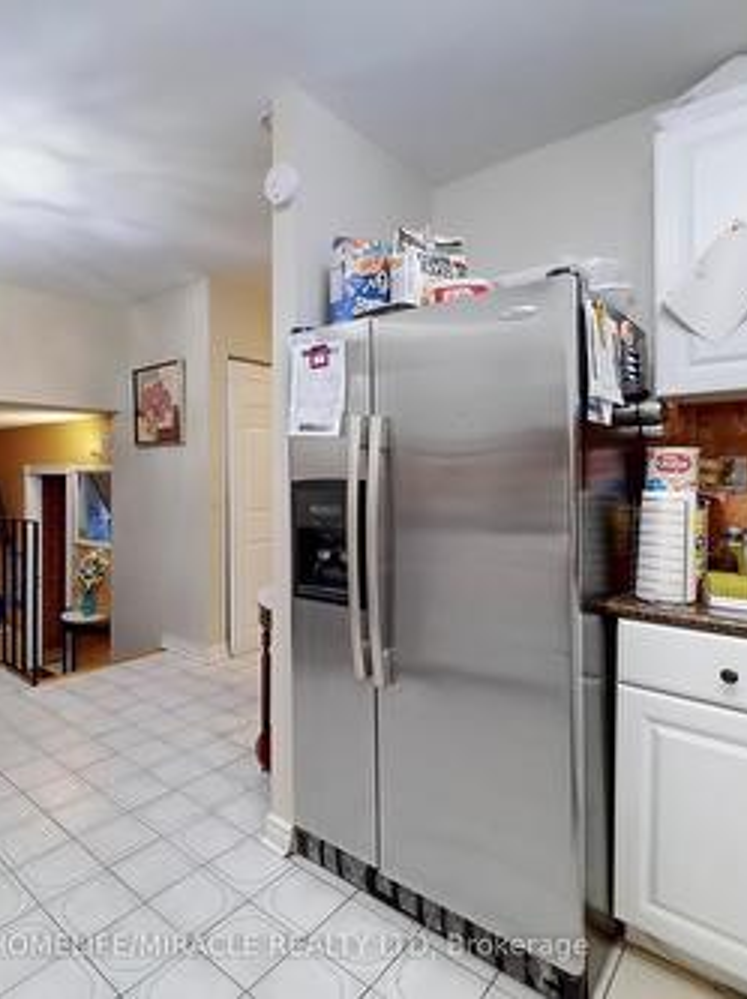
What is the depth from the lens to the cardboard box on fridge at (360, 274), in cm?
177.9
